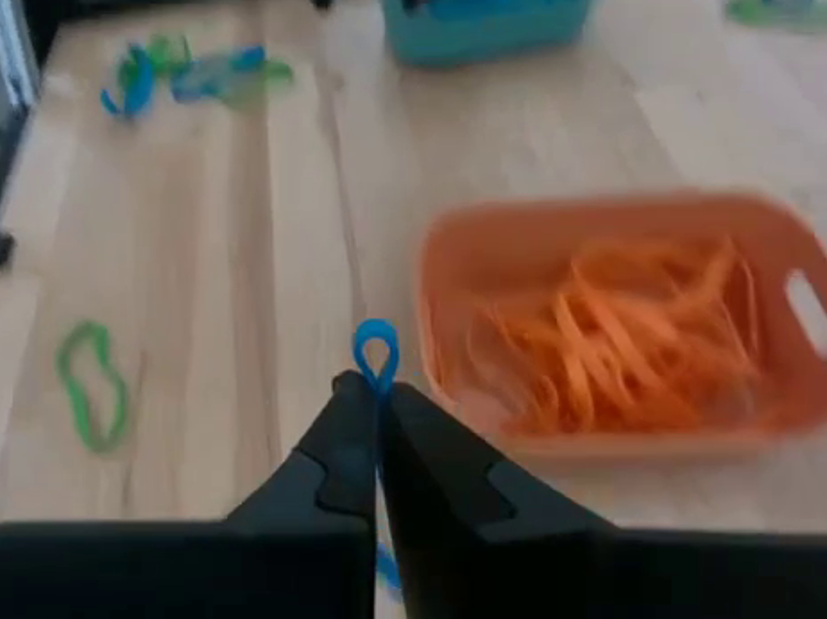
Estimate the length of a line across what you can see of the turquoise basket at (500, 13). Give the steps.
Real span ≈ 13.4 cm
Opposite edges: (385, 20), (584, 20)
Span in pixels = 584 - 385 = 199 px
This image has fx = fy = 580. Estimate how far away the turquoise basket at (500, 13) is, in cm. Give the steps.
Distance from the camera = focal length × real span / span in pixels = 580 × 13.4 / 199 = 39.1 cm
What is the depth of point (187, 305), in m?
0.318
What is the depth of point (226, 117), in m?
0.408
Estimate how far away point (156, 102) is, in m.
0.430
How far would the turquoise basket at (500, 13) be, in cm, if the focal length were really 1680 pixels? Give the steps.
Distance from the camera = focal length × real span / span in pixels = 1680 × 13.4 / 199 = 113.1 cm
